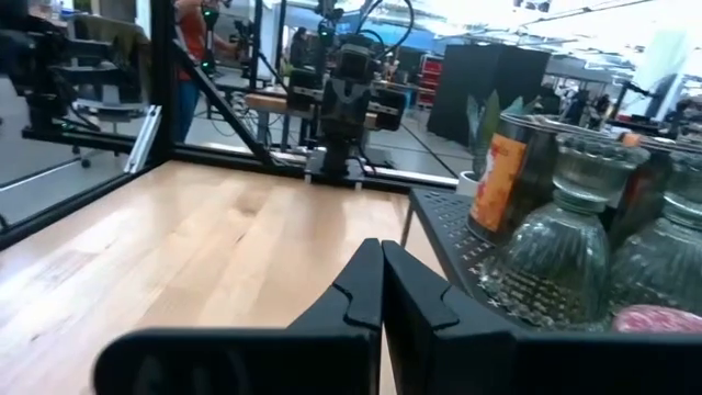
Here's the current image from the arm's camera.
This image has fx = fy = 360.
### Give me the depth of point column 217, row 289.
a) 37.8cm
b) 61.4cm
a

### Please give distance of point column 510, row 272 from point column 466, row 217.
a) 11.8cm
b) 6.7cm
a

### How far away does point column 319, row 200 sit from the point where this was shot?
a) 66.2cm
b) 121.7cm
a

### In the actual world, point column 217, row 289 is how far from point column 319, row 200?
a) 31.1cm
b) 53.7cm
a

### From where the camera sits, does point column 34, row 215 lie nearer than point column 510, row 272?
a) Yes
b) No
b

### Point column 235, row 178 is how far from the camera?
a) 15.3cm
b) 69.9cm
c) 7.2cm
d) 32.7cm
b

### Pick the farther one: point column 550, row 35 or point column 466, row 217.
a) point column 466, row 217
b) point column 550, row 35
b

